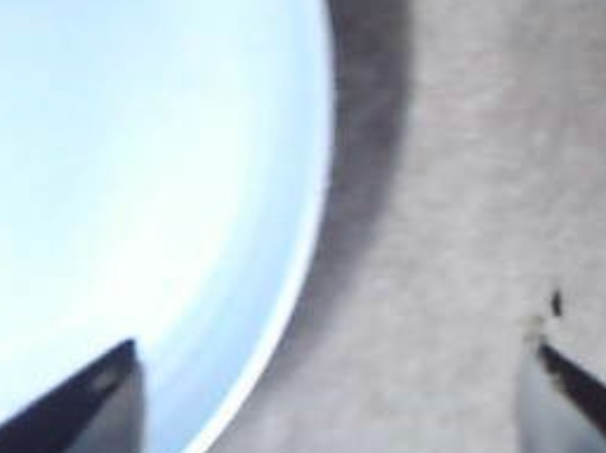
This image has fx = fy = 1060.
Q: I'd like to know which is nearer the camera: the surface at (569, 449) or the surface at (357, 246).
A: The surface at (569, 449).
Q: So how far away from us is the surface at (170, 126) in this picture? Measure in m. Round it.
A: Approximately 0.24 m.
Q: What depth does the camera see the surface at (576, 338) at? Measure in m. Round it.
A: Approximately 0.21 m.
